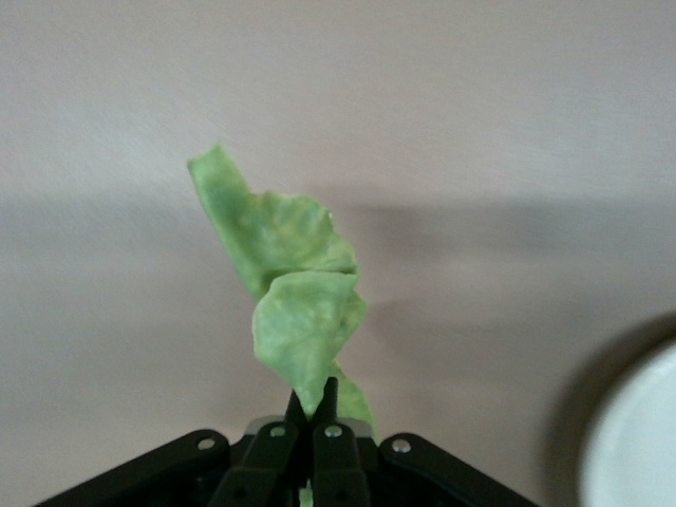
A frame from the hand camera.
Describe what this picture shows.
A black gripper holds a crumpled, pale green leafy piece above a plain greyish surface, with the edge of a round white object at the lower right.
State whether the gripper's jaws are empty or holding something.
The jaws are holding a green leafy piece.
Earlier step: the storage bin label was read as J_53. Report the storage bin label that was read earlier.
J_53
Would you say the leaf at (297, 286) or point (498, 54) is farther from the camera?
point (498, 54)
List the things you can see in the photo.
A black gripper, a green leafy piece, part of a round white object and a plain greyish surface are in view.
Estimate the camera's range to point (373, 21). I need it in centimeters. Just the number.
21.8
